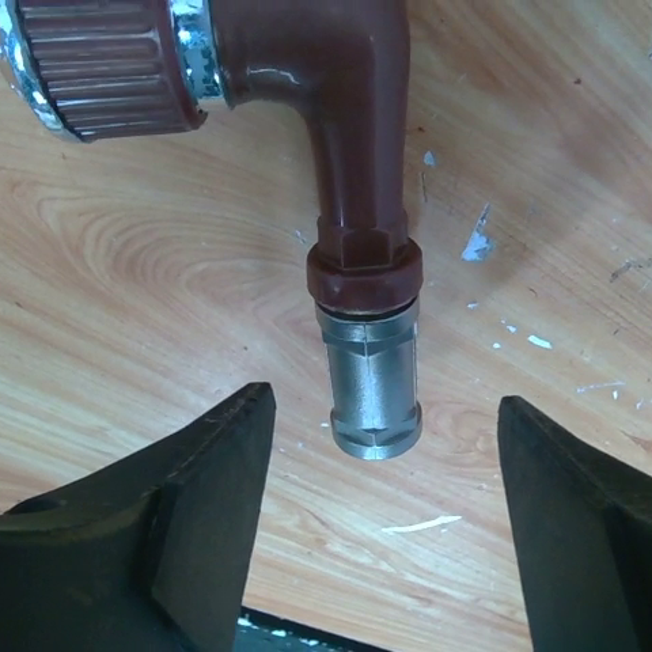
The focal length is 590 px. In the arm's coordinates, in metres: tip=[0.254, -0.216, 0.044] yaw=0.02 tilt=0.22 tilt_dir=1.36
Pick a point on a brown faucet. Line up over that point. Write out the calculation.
Brown faucet: pixel (118, 67)
Spot straight below the gripper: (383, 404)
Gap right in the picture ≈ -0.043 m
Gap up in the picture ≈ 0.082 m
Picture right, in the arm's axes = (cos(yaw), sin(yaw)) = (cos(0.02), sin(0.02)) = (1.000, 0.020)
Picture up, in the arm's axes = (-sin(yaw), cos(yaw)) = (-0.020, 1.000)
Move = gap right * picture right + gap up * picture up = -0.043 * (1.000, 0.020) + 0.082 * (-0.020, 1.000) = (-0.045, 0.081) m
Target = tip + move = (0.254, -0.216) + (-0.045, 0.081) = (0.209, -0.135) m
Length of the move = sqrt((-0.045)^2 + 0.081^2) = 0.093 m
Lined up before the move (within 0.02 m)? 0.093 >= 0.02, so no
